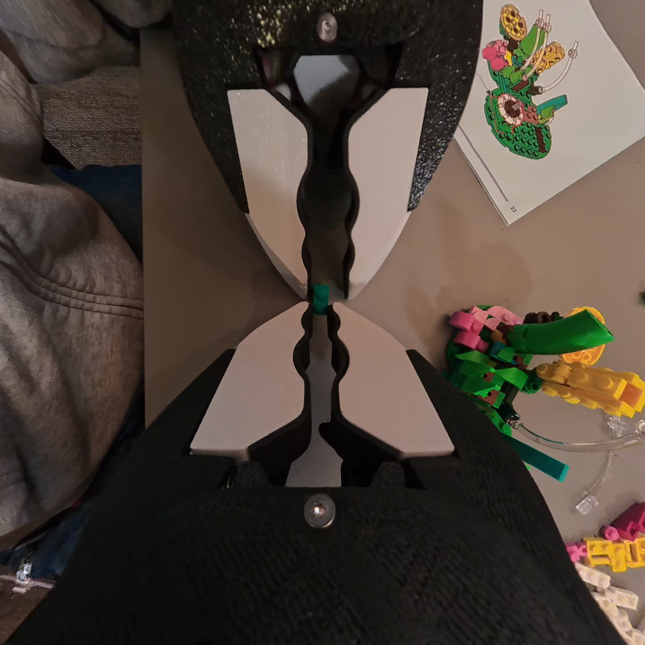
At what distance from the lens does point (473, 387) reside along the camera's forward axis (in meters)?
0.131

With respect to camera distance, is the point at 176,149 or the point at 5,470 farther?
the point at 176,149

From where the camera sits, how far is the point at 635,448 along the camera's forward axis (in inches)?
6.66

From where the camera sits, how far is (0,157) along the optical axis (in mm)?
154

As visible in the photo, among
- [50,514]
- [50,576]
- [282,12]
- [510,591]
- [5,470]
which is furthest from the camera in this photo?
[50,576]

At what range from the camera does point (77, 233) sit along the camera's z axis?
199 mm

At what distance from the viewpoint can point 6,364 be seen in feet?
0.422

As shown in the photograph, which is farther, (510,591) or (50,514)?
(50,514)

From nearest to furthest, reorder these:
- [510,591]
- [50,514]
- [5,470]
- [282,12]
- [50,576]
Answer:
[510,591] < [282,12] < [5,470] < [50,514] < [50,576]

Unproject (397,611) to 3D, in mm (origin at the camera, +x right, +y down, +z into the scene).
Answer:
(11, 42, 39)

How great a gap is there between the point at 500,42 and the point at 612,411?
0.720ft

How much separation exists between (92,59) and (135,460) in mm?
243

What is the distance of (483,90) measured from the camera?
168mm

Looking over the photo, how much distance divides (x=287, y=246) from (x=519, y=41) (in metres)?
0.204

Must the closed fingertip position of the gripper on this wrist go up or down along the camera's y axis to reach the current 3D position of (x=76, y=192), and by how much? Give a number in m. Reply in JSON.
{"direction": "up", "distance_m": 0.089}

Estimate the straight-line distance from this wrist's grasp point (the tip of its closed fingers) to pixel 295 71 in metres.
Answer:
0.143

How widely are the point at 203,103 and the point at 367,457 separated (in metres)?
0.123

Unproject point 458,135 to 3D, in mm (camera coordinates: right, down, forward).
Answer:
(83, -115, 166)

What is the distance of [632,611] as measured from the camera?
0.543 ft

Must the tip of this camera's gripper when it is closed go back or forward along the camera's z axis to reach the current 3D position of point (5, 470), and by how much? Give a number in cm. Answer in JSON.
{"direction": "back", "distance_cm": 2.2}

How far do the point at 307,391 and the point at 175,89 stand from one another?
190mm

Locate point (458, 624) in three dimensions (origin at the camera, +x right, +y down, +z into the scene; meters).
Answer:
(0.019, 0.042, 0.038)

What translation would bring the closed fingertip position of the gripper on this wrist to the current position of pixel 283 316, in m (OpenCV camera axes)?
(-0.016, 0.005, -0.031)

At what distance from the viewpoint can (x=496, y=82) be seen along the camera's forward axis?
0.169 meters

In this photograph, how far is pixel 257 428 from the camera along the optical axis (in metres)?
0.069

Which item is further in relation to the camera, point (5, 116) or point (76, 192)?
point (76, 192)

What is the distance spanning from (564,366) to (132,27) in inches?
11.50
